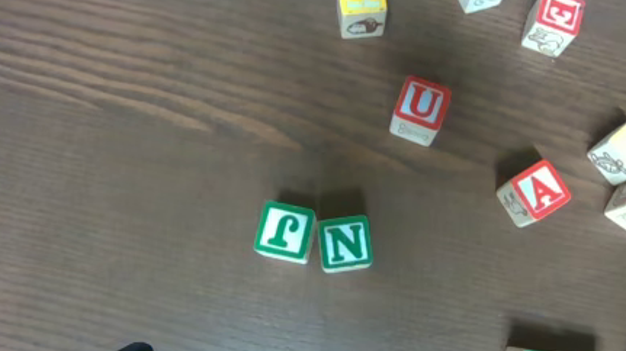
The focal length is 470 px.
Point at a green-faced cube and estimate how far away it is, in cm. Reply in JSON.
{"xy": [286, 221], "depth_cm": 27.3}
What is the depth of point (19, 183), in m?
0.29
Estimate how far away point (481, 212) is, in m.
0.32
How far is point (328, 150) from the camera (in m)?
0.32
